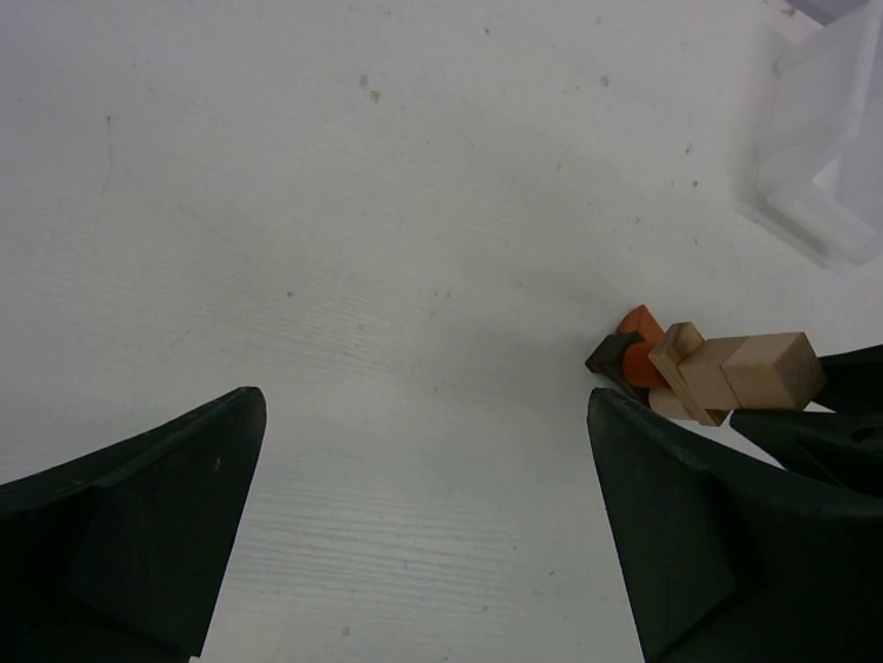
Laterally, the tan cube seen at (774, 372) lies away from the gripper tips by 0.17 metres to the right.
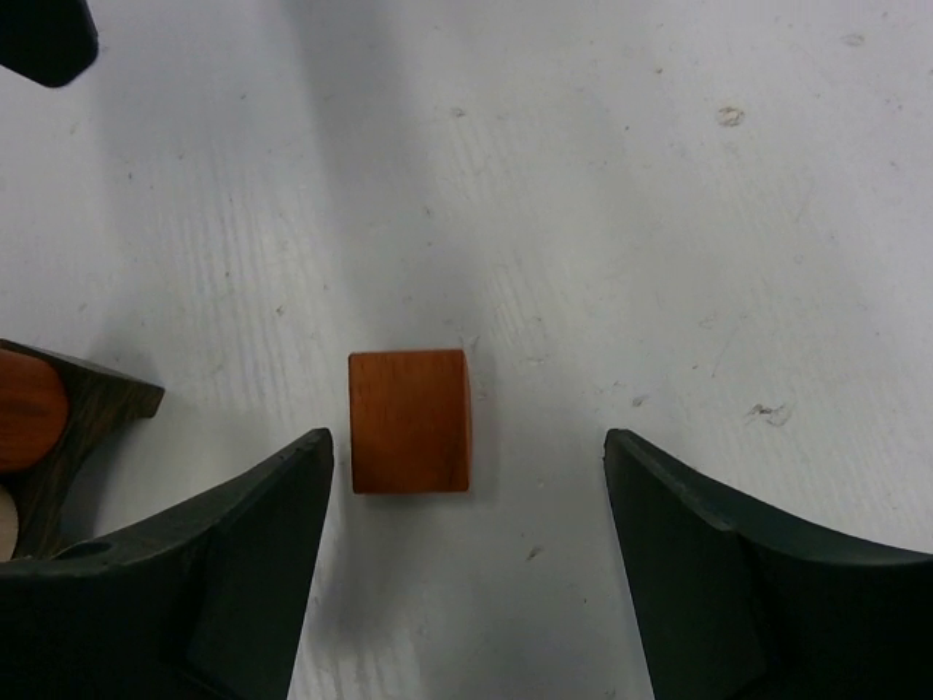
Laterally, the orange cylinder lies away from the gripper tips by 0.10 metres to the left.
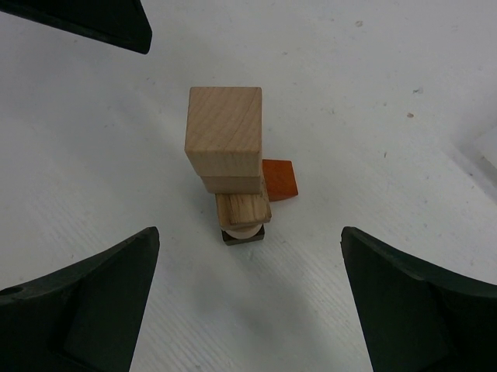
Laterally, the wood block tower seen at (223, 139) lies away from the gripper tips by 0.01 metres to the left.
